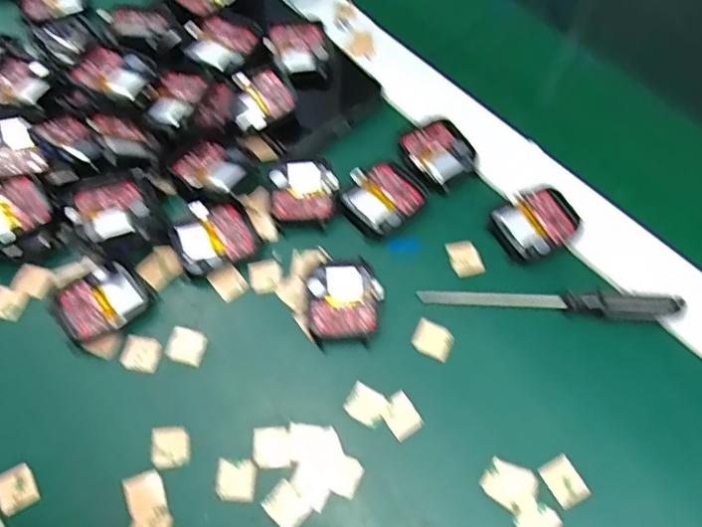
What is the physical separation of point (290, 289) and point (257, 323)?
0.025 meters

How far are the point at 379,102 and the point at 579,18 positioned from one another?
55.9cm

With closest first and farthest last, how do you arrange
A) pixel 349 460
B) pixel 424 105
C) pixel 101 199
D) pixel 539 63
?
pixel 349 460, pixel 101 199, pixel 424 105, pixel 539 63

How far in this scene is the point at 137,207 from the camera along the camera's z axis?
305 mm

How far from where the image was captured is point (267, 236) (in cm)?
32.3

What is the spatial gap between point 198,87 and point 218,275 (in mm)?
111

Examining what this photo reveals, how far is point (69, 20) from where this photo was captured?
385 mm

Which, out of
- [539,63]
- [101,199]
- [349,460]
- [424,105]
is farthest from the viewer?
[539,63]

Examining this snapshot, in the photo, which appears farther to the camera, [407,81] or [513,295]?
[407,81]

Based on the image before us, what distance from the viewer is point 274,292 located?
1.018ft

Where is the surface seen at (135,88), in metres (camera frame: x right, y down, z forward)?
(-0.123, -0.099, 0.333)

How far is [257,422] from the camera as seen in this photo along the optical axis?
0.278 metres

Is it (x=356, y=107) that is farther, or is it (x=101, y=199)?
(x=356, y=107)

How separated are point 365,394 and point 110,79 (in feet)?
0.736

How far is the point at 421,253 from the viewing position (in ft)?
1.049

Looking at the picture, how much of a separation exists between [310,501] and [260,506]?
0.075ft

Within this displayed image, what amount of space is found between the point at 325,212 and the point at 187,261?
0.261ft

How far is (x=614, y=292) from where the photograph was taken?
298 millimetres

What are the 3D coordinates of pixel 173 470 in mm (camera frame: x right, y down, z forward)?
(-82, 96, 270)

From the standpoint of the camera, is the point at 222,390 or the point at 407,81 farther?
the point at 407,81

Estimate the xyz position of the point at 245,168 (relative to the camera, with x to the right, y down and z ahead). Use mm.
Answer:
(-58, -52, 322)

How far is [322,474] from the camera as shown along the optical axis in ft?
0.878

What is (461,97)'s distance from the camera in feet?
1.194
